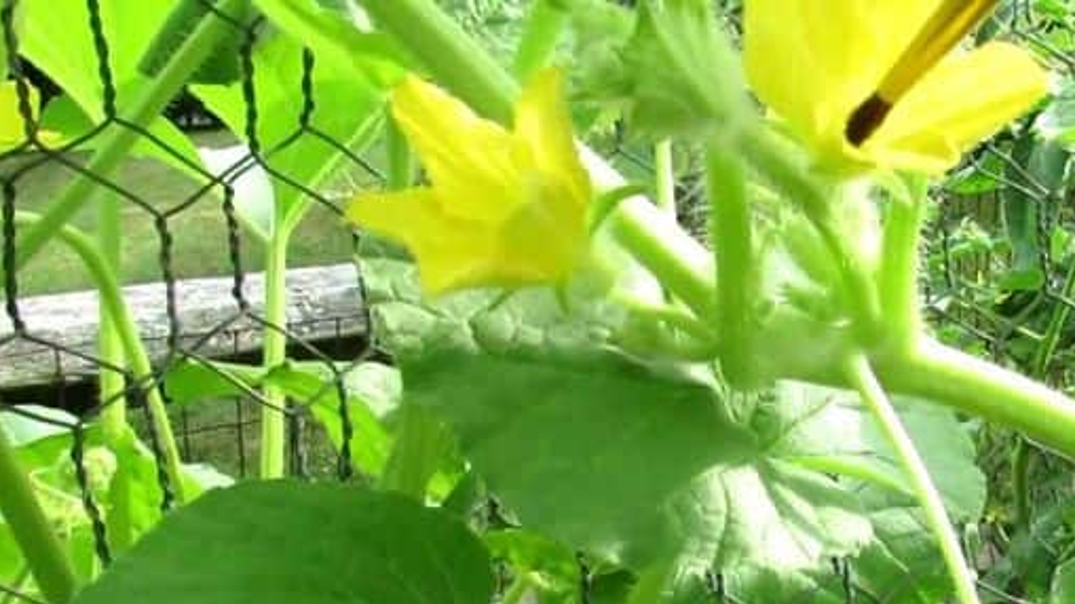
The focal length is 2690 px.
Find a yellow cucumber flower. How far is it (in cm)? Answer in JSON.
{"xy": [486, 191], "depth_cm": 70.8}
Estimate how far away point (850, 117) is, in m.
0.685
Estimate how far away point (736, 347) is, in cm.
75.5
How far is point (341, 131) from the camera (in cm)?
93.5
